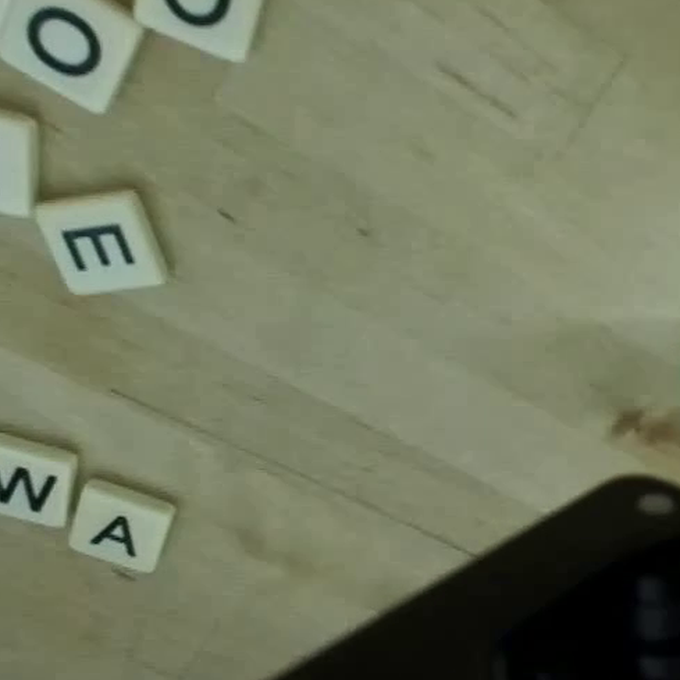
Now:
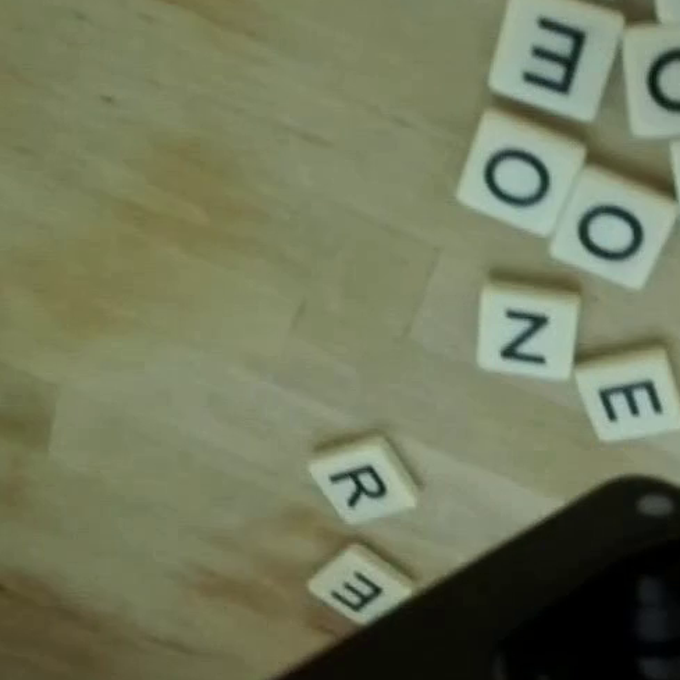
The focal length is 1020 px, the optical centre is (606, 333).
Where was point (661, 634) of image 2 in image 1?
on the gripper
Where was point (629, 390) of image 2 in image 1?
[95, 233]
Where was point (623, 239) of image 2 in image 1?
[79, 52]
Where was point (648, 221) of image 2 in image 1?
[105, 35]
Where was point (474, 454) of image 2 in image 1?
out of view
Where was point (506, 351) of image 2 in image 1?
out of view
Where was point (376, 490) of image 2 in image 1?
out of view
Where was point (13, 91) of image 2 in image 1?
out of view
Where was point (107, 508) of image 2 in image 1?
out of view
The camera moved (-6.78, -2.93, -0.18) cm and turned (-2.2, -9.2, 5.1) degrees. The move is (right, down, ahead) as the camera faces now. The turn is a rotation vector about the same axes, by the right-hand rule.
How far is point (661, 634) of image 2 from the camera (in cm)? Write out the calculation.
Same point in image 1: it moves with the camera, so can't triangulate
Depth by eye ≈ 12.2 cm
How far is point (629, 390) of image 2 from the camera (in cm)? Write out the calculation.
Same point in image 1: (95, 233)
Lens distortion: small
With the camera's turn undone = (95, 233) rotated by (2.2, 9.2, -5.1) degrees = (277, 237)
Disparity in x = 277 - 629 = -352 px
Pixels from centre = 277 - 606 = -329 px
Depth = (focal length × move right - pixels from centre × move ahead) / disparity = (1020 × (-6.78) - (-329) × (-0.18)) / (-352) = (-6915.6 - 59.22) / (-352) = -6974.82 / (-352) = 19.8 cm
